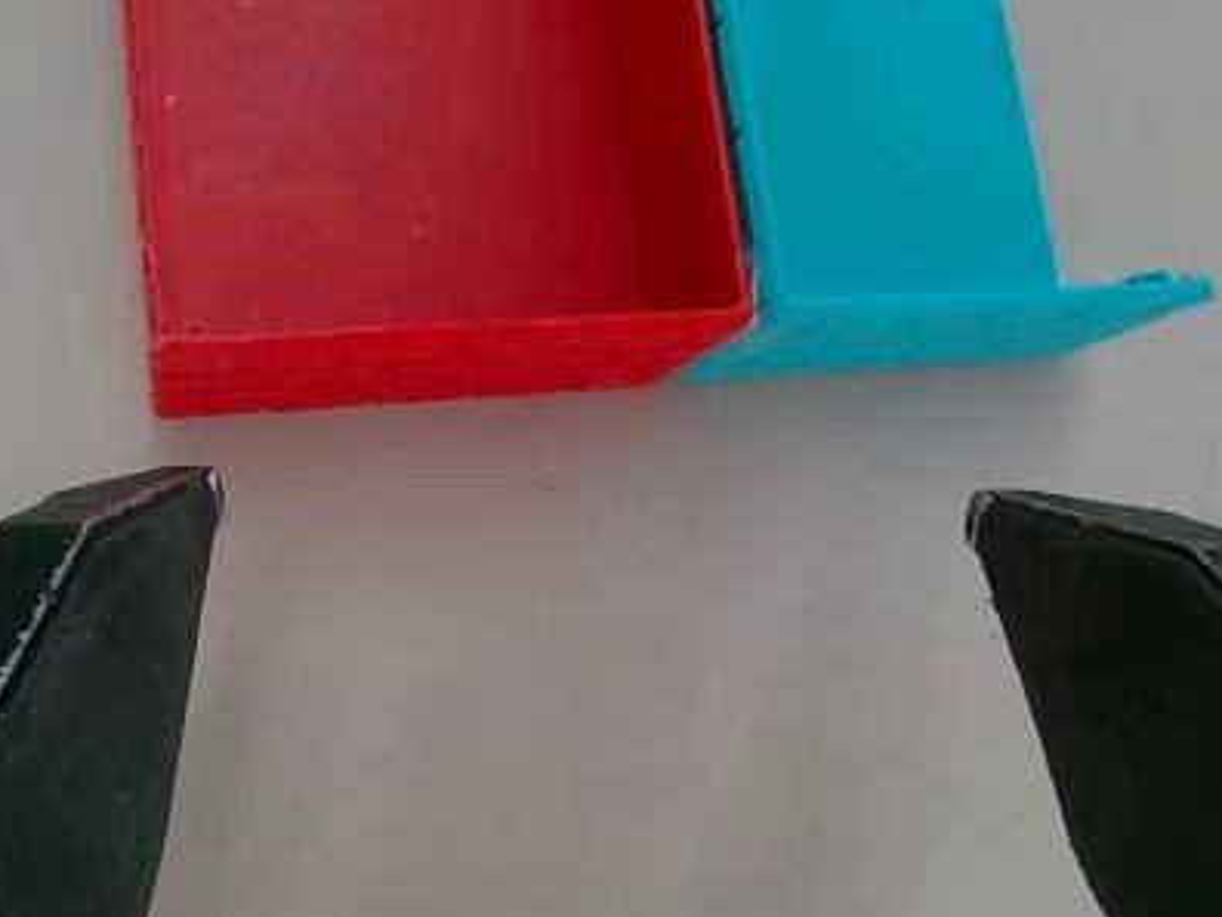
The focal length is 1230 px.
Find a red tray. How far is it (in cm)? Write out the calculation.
Pixel: (430, 149)
Edge pixels: (131, 60), (707, 19)
Size in pixels = √((707 − 131)² + (60 − 19)²) = 577 px
Real size ≈ 7.9 cm
Distance = focal length × real size / size in pixels = 1230 × 7.9 / 577 = 16.8 cm
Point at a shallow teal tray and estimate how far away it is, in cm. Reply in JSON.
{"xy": [871, 78], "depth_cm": 19.9}
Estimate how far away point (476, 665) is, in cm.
16.3
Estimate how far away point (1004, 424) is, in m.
0.192
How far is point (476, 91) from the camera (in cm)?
18.2
